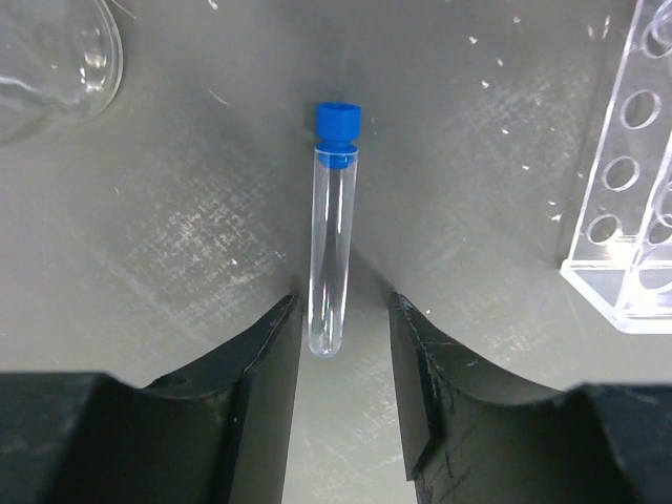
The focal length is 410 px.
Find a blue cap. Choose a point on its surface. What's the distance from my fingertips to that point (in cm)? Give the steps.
Where the fingertips would meet: pixel (344, 305), depth ≈ 14.9 cm
Blue cap: pixel (337, 120), depth ≈ 11.4 cm
Ahead = object depth − fingertip depth = 11.4 − 14.9 = -3.5 cm
Right of the fingertips ≈ -0.2 cm
Down from the fingertips ≈ -5.6 cm
Distance = √(ahead² + right² + down²) = √((-3.5)² + (-0.2)² + (-5.6)²) = 6.6 cm
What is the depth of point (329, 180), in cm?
12.6
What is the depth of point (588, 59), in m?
0.117
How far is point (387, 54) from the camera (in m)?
0.116
